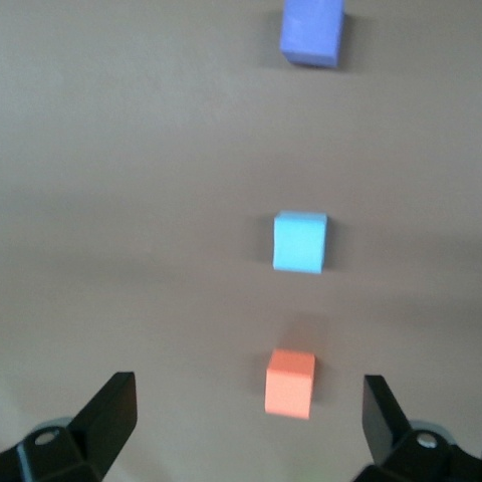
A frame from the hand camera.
If the robot must leave behind whichever item appears nearer the top of the photo, which of the blue block at (299, 241) or the purple block at (311, 30) does it take?
the blue block
For a loop over y counting up from 0 in top-left-origin pixel coordinates, which is reached first, the blue block at (299, 241) or the orange block at (290, 383)?
the blue block
